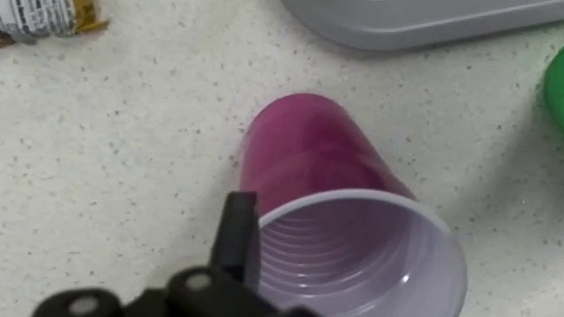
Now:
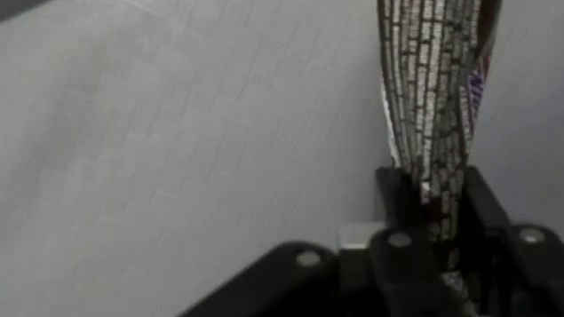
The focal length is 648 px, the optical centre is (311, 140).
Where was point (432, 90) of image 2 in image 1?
out of view
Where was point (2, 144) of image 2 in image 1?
out of view
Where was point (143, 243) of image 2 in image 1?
out of view
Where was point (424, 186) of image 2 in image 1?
moved
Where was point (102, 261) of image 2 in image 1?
out of view
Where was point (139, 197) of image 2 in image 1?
out of view
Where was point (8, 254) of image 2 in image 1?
out of view
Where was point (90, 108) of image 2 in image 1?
out of view
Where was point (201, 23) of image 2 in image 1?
out of view
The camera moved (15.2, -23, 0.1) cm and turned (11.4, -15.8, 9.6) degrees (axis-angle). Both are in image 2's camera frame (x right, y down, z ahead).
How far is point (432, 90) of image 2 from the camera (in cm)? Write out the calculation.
Match in image 1: out of view, so can't triangulate
Estimated depth ≈ 14.1 cm
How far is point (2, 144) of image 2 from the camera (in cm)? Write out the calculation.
Match in image 1: out of view, so can't triangulate
Estimated depth ≈ 23.2 cm
